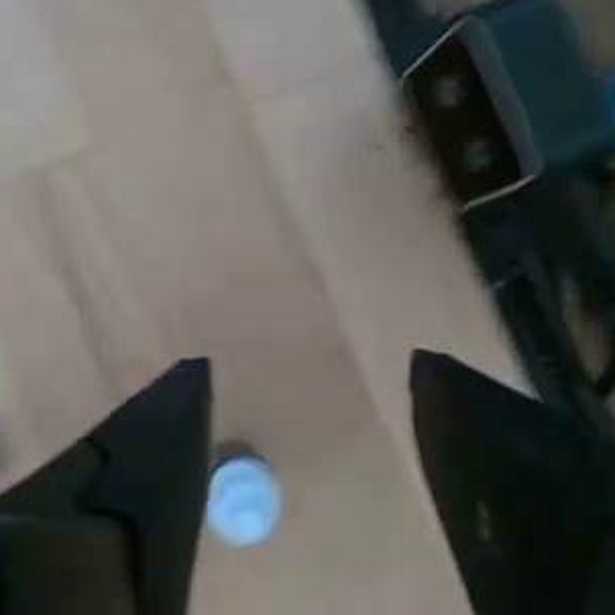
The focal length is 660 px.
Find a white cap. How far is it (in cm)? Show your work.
Pixel: (243, 485)
Edge pixels: (244, 459), (244, 544)
Apparent span = 544 - 459 = 85 px
True span ≈ 1.9 cm
Distance = focal length × true span / apparent span = 660 × 1.9 / 85 = 14.8 cm
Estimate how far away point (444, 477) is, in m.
0.09
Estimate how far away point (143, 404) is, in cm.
8.5
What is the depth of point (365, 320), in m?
0.19
